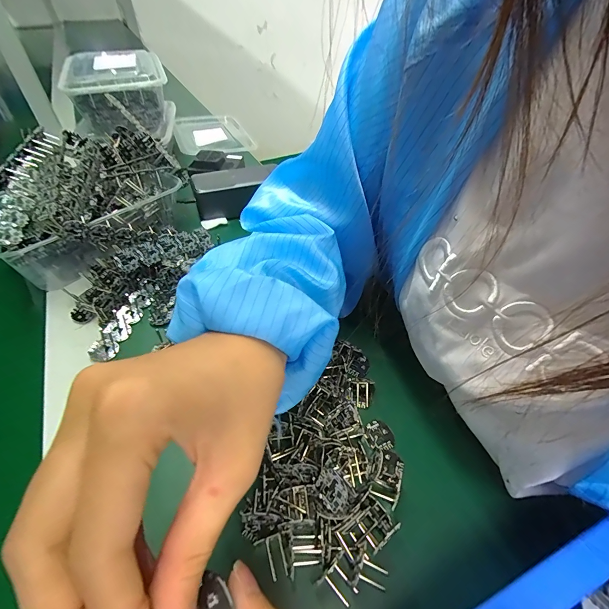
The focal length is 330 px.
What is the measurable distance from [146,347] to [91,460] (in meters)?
0.25

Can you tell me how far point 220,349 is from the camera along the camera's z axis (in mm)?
141

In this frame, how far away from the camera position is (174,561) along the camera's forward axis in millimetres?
106

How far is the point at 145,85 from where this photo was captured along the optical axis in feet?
1.61

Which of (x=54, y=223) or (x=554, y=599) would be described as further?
(x=54, y=223)

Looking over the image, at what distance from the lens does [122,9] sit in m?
1.92

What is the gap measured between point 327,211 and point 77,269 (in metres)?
0.30

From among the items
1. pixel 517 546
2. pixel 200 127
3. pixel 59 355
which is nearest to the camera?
pixel 517 546

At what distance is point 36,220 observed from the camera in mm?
313

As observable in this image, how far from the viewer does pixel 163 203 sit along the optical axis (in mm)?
415

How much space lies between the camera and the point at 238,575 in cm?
12.8

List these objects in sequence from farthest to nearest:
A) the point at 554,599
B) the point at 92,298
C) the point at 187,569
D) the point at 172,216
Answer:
1. the point at 172,216
2. the point at 92,298
3. the point at 554,599
4. the point at 187,569

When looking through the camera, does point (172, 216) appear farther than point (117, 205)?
Yes

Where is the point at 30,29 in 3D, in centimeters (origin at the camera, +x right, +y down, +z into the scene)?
(-143.7, -144.3, 171.3)

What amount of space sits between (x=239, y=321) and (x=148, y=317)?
23.2 centimetres

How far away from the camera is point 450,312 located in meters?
0.20

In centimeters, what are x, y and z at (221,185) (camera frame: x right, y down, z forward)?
(-11.4, -16.2, 44.5)

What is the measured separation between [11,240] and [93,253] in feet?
0.29

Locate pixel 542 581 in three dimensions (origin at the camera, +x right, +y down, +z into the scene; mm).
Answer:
(105, 123, 145)

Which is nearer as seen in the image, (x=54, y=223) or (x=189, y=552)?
(x=189, y=552)

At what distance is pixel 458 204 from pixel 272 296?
11.7 centimetres

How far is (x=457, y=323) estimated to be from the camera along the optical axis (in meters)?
0.20

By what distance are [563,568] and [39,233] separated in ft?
1.54
